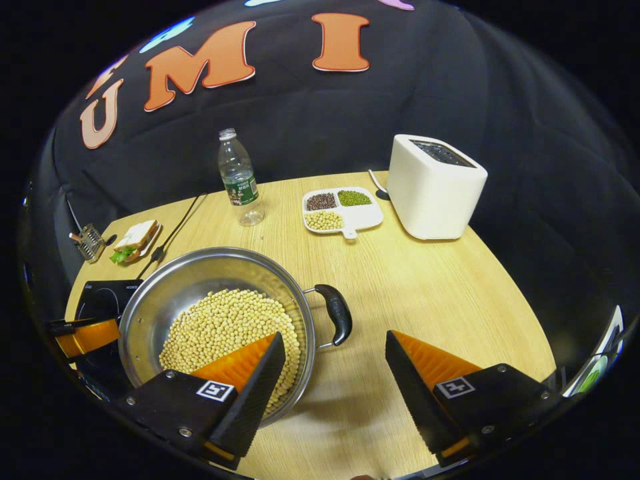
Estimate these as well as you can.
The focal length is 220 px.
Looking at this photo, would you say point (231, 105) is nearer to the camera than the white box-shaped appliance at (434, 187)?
no
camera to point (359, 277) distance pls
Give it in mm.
~316mm
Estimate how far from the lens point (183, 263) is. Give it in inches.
~10.3in
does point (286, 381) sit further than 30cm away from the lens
no
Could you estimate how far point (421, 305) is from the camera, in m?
~0.261m
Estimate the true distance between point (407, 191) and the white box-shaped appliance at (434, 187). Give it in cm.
~7.2cm
